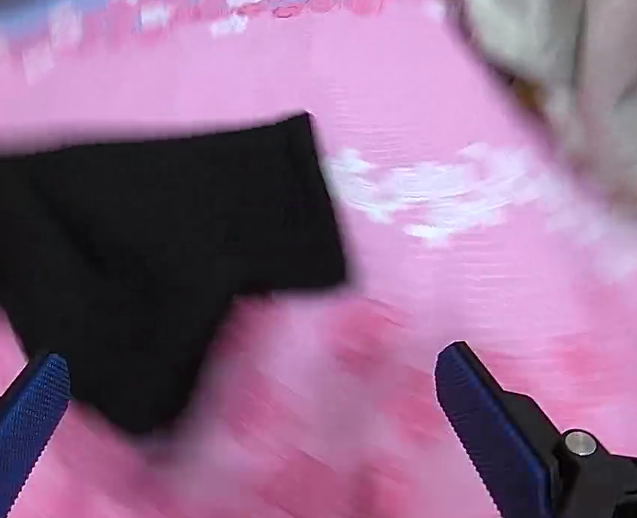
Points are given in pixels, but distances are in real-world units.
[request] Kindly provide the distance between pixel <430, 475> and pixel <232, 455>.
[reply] ~9.1 cm
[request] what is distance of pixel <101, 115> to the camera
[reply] ~28.7 cm
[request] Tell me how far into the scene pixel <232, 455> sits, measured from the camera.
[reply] ~19.5 cm
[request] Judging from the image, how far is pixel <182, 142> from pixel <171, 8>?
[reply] ~21.2 cm
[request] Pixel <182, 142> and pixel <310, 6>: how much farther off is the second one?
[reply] ~10.0 cm
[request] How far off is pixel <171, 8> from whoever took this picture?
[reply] ~37.7 cm
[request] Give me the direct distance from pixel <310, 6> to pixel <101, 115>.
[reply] ~20.4 cm
